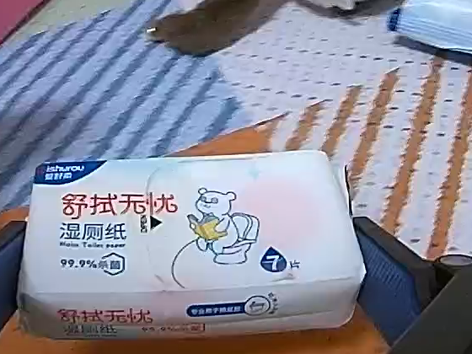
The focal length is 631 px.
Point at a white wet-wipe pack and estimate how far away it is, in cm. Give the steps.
Pixel: (189, 239)
Opposite edges: (22, 253), (358, 239)
Apparent size = sqrt((358 - 22)^2 + (253 - 239)^2) = 336 px
Physical size: about 7.0 cm
Distance from the camera = focal length * physical size / apparent size = 631 * 7.0 / 336 = 13.1 cm
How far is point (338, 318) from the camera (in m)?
0.123
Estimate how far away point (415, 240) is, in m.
0.184
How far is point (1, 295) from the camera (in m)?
0.115
